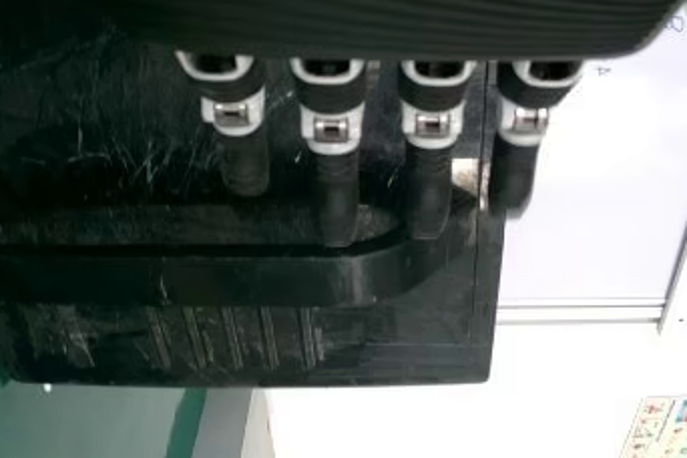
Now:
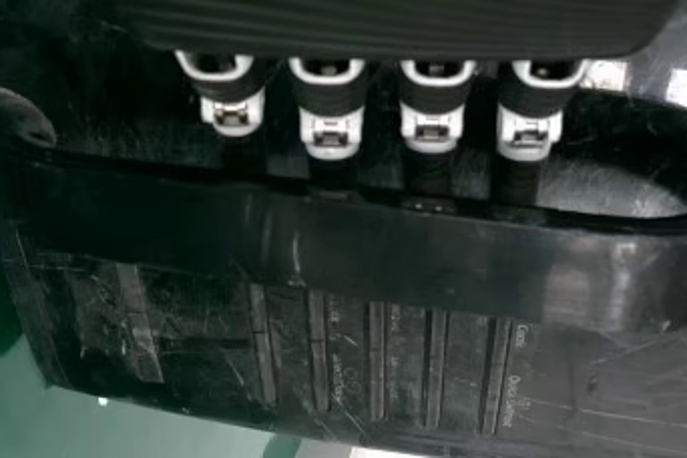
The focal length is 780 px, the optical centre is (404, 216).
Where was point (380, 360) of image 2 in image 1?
[233, 330]
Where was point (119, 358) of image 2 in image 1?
[62, 355]
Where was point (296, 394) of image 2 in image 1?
[184, 360]
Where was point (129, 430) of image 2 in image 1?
[65, 412]
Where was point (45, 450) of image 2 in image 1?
[11, 435]
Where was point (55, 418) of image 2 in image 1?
[14, 409]
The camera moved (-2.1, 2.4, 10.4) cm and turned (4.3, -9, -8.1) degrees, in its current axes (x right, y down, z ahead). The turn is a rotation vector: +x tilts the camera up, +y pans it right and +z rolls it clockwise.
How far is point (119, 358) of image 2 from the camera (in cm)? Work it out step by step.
Match in image 1: (62, 355)
Lens distortion: too large to triangulate
Depth ≈ 21.1 cm
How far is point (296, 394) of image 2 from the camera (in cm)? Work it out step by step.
Match in image 1: (184, 360)
Lens distortion: too large to triangulate
Depth ≈ 20.4 cm
